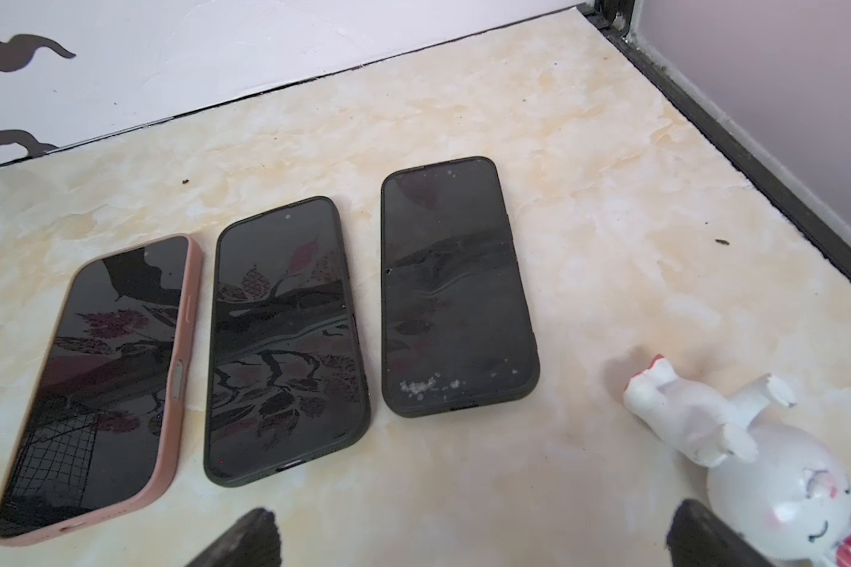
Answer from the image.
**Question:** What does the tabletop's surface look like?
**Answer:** It has a cream and beige marbled pattern.

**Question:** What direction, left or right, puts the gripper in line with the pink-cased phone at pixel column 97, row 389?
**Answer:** Should be left.

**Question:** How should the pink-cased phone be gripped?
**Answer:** Gently, by its side edges

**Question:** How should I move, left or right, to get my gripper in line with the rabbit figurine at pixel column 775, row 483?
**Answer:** Going by the photo, right.

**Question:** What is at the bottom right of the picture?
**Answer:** It is a small white animal figurine lying on its back.

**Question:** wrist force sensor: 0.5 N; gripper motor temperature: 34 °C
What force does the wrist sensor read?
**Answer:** 0.5 N

